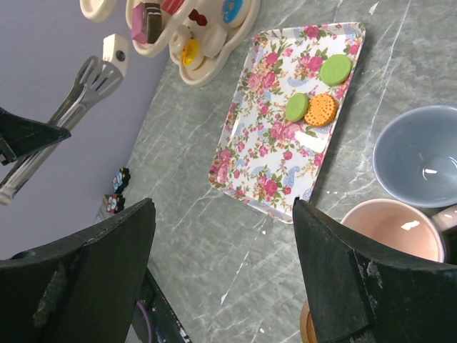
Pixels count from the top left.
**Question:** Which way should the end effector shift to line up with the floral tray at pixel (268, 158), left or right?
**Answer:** Right

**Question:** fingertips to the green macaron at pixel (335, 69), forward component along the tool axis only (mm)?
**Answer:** Roughly 282 mm

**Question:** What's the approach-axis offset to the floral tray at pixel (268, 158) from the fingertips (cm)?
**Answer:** Roughly 22.6 cm

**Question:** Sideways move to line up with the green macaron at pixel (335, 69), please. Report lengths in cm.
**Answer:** Right: 14.8 cm

